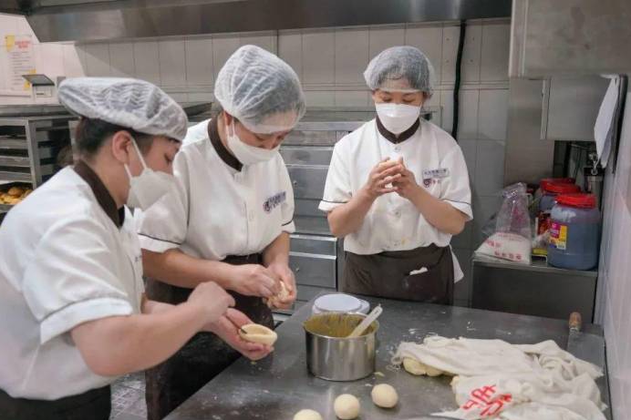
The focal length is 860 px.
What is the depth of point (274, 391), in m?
2.001
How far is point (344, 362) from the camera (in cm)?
202.3
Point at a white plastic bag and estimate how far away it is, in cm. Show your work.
Location: (511, 229)
Edge pixels: (504, 260), (520, 183)
Size in pixels = √((520 − 504)² + (260 − 183)²) = 79 px
Actual size ≈ 29.1 cm
Distance from the camera = focal length × actual size ÷ size in pixels = 860 × 29.1 ÷ 79 = 316.8 cm
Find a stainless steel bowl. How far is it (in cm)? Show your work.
Location: (341, 354)
Edge pixels: (306, 358), (374, 352)
Size in pixels = √((374 − 306)² + (358 − 352)²) = 68 px
Actual size ≈ 16.1 cm
Distance from the camera = focal length × actual size ÷ size in pixels = 860 × 16.1 ÷ 68 = 203.6 cm
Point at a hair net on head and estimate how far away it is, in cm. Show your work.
Location: (125, 105)
Edge pixels: (58, 87), (187, 121)
Size in pixels = √((187 − 58)² + (121 − 87)²) = 133 px
Actual size ≈ 27.7 cm
Distance from the camera = focal length × actual size ÷ size in pixels = 860 × 27.7 ÷ 133 = 179.1 cm
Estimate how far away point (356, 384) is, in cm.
202.7
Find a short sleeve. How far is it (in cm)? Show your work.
Location: (74, 278)
Edge pixels: (59, 334), (88, 218)
Size in pixels = √((88 − 59)² + (334 − 218)²) = 120 px
Actual size ≈ 23.0 cm
Distance from the camera = focal length × actual size ÷ size in pixels = 860 × 23.0 ÷ 120 = 164.8 cm
